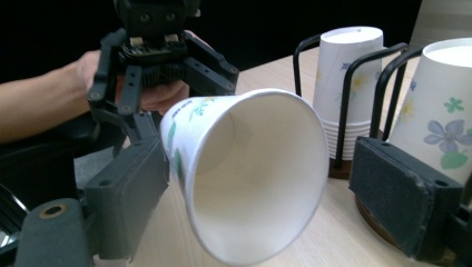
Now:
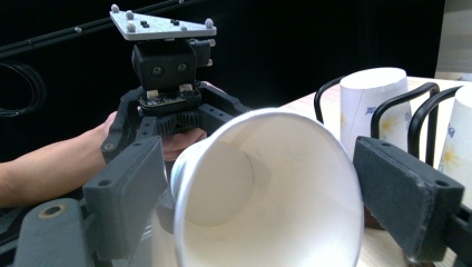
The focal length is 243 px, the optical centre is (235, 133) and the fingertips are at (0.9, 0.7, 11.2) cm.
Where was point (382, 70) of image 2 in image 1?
[361, 28]
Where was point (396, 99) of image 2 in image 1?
[370, 56]
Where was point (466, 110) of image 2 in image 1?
[431, 65]
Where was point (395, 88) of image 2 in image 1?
[371, 45]
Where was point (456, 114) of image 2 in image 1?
[420, 69]
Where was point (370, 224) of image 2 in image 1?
[330, 173]
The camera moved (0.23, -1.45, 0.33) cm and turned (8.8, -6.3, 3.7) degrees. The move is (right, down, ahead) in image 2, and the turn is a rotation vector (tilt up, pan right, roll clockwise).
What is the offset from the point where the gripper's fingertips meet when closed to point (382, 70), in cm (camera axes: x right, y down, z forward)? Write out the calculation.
Same point in image 1: (361, 28)
Lens distortion: small
Without the rotation = (361, 28) rotated by (-8.8, 6.3, -3.7) degrees = (383, 56)
Disparity in y = 56 - 70 = -14 px
Pixels from centre = 56 - 133 = -77 px
Depth = (focal length × move down - pixels from centre × move ahead) / disparity = (243 × (-1.45) - (-77) × 0.33) / (-14) = (-352.35 - (-25.41)) / (-14) = -326.94 / (-14) = 23.4 cm
Right of the camera = (x - centre x) × depth / focal length = (382 - 235) × 23.4 / 243 = 14.2 cm
Down from the camera = (y - centre y) × depth / focal length = (70 - 133) × 23.4 / 243 = -6.1 cm
From the fingertips = (right, down, depth) - fingertips = (14.2, -6.1, 23.4) - (0.9, 0.7, 11.2) = (13.3, -6.8, 12.2) cm
Between the fingers? no
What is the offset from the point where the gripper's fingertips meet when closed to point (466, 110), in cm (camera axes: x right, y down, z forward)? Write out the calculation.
Same point in image 1: (431, 65)
Lens distortion: small
Without the rotation = (431, 65) rotated by (-8.8, 6.3, -3.7) degrees = (467, 85)
Disparity in y = 85 - 110 = -25 px
Pixels from centre = 85 - 133 = -48 px
Depth = (focal length × move down - pixels from centre × move ahead) / disparity = (243 × (-1.45) - (-48) × 0.33) / (-25) = (-352.35 - (-15.84)) / (-25) = -336.51 / (-25) = 13.5 cm
Right of the camera ≈ 13.0 cm
Down from the camera ≈ -1.2 cm
From the fingertips = (right, down, depth) - fingertips = (13.0, -1.2, 13.5) - (0.9, 0.7, 11.2) = (12.1, -1.9, 2.3) cm
Between the fingers? no
